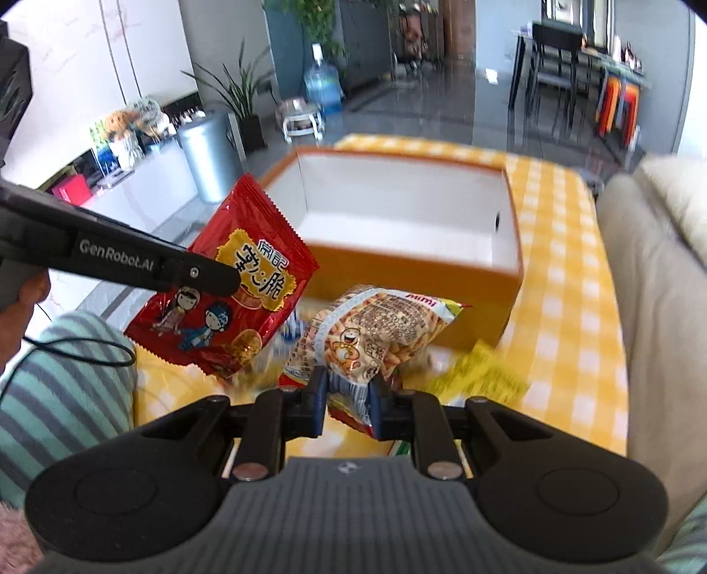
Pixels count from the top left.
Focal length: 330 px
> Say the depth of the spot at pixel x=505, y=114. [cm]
216.3 centimeters
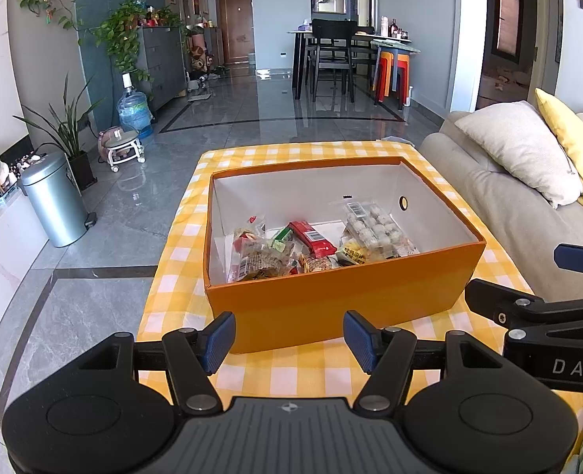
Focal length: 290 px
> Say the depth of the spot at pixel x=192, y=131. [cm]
210.4 centimeters
